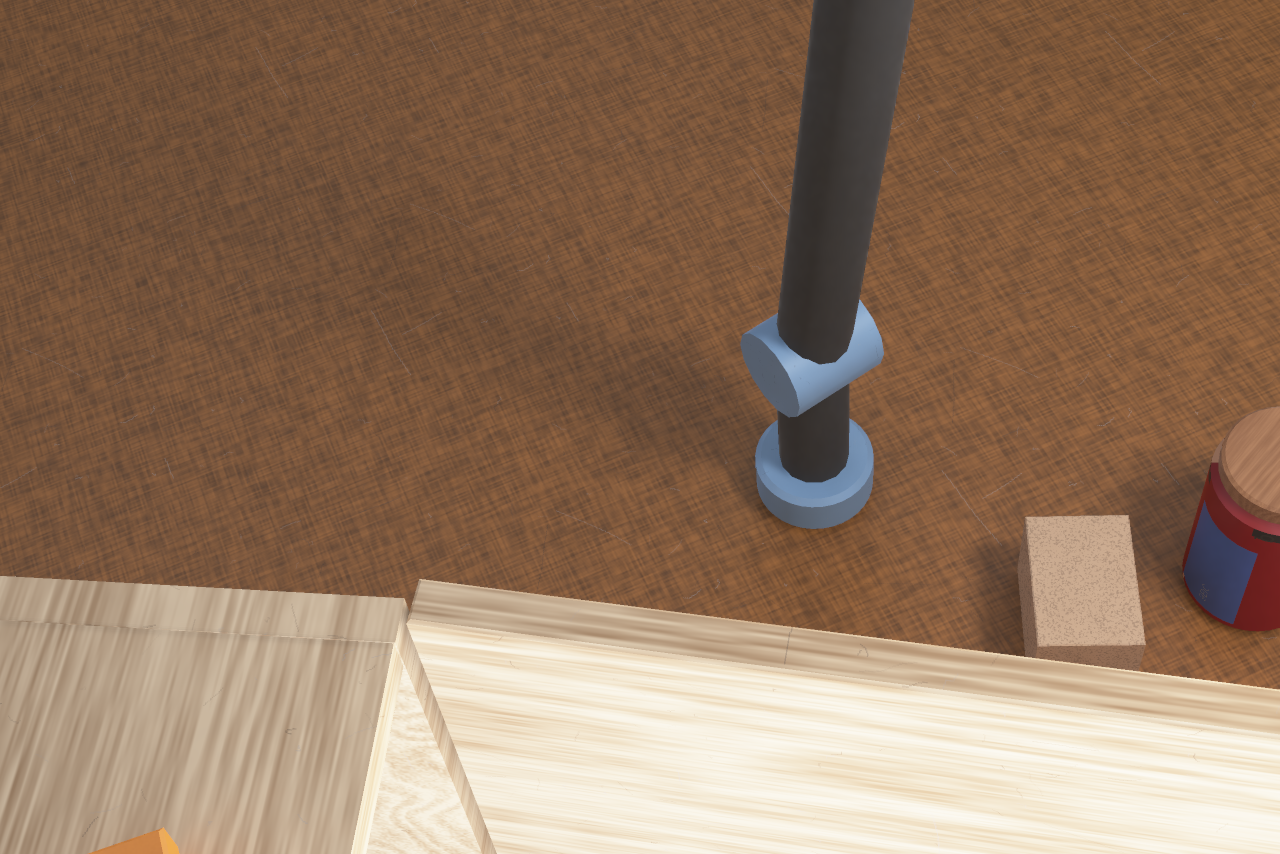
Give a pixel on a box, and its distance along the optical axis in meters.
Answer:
(1080,591), 1.146 meters

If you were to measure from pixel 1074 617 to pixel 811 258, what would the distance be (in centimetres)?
28.3

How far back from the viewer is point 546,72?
152.3cm

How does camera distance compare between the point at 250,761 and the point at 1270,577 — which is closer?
the point at 250,761

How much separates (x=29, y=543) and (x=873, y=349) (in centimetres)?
59.8

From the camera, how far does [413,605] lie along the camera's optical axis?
0.518 m

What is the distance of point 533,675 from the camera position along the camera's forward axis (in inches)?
20.78

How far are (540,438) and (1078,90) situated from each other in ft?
1.655

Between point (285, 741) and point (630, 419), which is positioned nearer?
point (285, 741)

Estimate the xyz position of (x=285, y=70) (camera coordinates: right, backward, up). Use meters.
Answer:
(-0.288, -1.550, 0.290)

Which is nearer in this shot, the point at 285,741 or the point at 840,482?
the point at 285,741

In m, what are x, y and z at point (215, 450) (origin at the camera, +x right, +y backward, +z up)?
(-0.299, -1.342, -0.017)

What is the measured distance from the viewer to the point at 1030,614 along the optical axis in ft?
3.811

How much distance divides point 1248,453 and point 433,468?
53.9 cm

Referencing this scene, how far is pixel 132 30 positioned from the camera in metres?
1.593

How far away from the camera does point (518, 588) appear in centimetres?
125.7

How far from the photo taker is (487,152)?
1480 millimetres

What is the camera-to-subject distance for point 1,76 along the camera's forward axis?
1.576m
